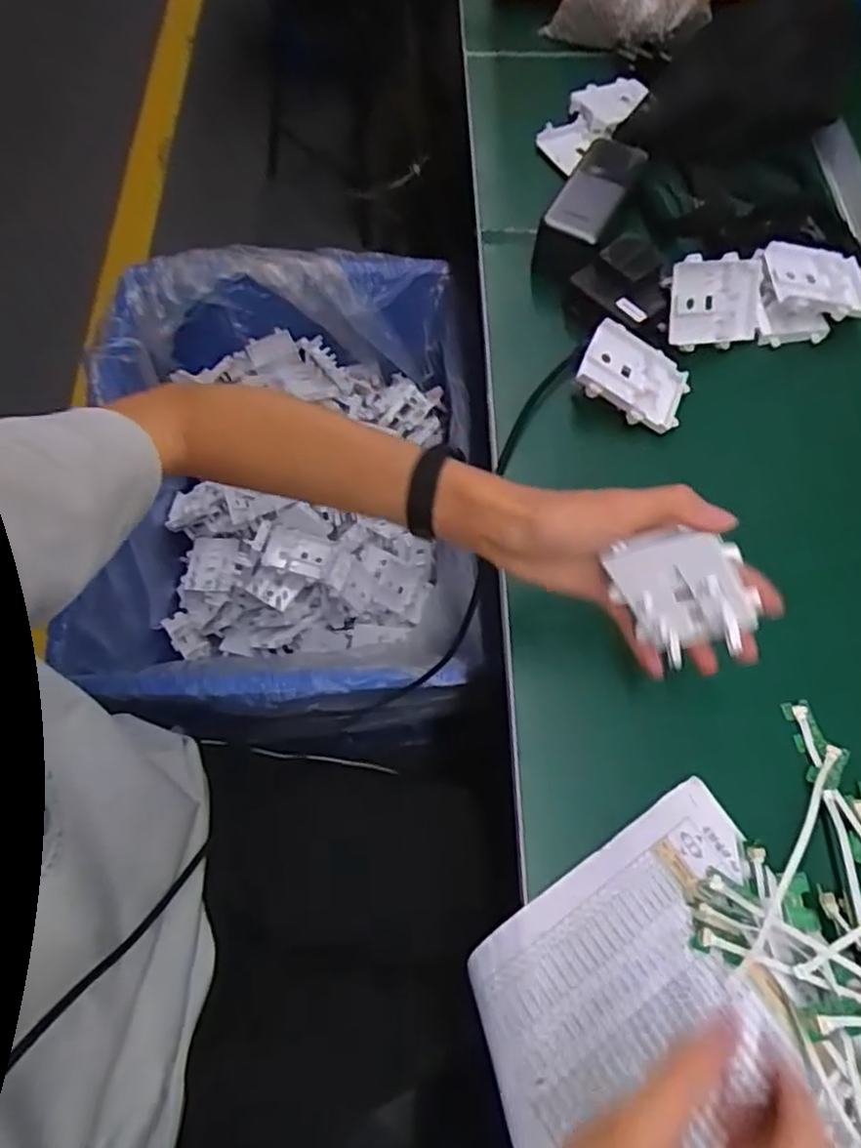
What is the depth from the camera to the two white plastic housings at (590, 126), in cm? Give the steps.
Edge pixels: (634, 78), (553, 167)
Real span across the view: about 12.0 cm
Span in pixels = sqrt((634 - 553)^2 + (167 - 78)^2) = 120 px
Focal length: about 680 px
Depth = focal length * real span / span in pixels = 680 * 12.0 / 120 = 68.0 cm
